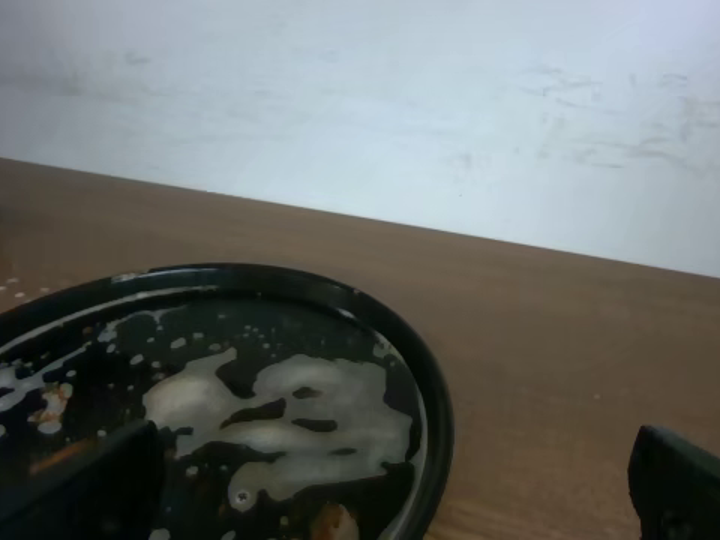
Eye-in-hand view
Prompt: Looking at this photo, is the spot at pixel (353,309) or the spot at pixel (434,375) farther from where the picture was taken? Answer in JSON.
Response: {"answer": "spot at pixel (353,309)"}

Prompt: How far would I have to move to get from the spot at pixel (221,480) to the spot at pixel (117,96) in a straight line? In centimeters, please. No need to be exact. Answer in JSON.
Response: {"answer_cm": 61}

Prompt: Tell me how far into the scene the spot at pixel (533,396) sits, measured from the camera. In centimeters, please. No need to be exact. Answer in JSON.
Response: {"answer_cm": 36}

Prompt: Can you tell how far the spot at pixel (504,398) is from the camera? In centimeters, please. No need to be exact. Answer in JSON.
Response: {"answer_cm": 36}

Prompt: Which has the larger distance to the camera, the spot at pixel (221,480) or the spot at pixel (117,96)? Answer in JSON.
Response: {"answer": "spot at pixel (117,96)"}

